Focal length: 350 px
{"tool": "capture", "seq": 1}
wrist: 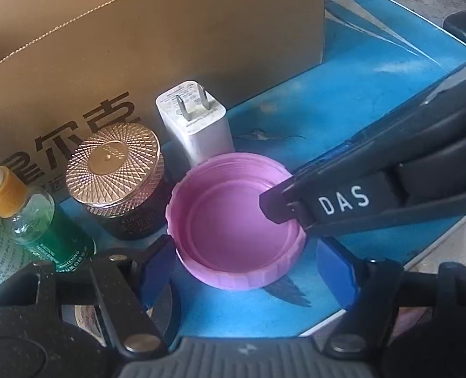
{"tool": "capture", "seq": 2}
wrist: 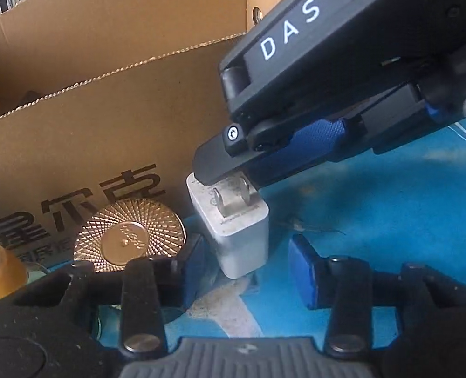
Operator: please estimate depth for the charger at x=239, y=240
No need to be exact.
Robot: As far as I can tell, the charger at x=239, y=240 is 0.16 meters from the camera.
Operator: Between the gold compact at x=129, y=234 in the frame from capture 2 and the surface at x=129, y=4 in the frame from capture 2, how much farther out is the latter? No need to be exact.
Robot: Relative to the gold compact at x=129, y=234 in the frame from capture 2, the surface at x=129, y=4 in the frame from capture 2 is further back by 0.14 meters.
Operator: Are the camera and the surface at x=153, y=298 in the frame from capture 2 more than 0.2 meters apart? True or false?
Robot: false
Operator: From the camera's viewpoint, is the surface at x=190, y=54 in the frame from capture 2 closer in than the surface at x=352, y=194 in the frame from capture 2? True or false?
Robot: true
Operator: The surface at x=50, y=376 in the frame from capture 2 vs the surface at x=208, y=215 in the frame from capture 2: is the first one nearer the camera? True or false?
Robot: true
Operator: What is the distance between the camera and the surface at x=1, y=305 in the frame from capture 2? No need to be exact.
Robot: The range from the camera to the surface at x=1, y=305 in the frame from capture 2 is 0.07 meters.
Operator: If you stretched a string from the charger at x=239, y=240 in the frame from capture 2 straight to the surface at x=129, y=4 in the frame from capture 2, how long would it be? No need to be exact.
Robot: The surface at x=129, y=4 in the frame from capture 2 lies at a distance from the charger at x=239, y=240 in the frame from capture 2 of about 0.27 meters.
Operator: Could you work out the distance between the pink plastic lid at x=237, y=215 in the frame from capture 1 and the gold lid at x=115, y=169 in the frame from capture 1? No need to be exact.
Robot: The estimated distance from the gold lid at x=115, y=169 in the frame from capture 1 to the pink plastic lid at x=237, y=215 in the frame from capture 1 is 0.07 meters.
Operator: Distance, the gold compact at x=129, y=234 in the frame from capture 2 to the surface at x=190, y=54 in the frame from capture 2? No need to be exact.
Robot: The gold compact at x=129, y=234 in the frame from capture 2 and the surface at x=190, y=54 in the frame from capture 2 are 0.09 meters apart.
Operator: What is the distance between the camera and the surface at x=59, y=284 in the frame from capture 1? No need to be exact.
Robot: In camera coordinates, the surface at x=59, y=284 in the frame from capture 1 has a depth of 0.08 meters.
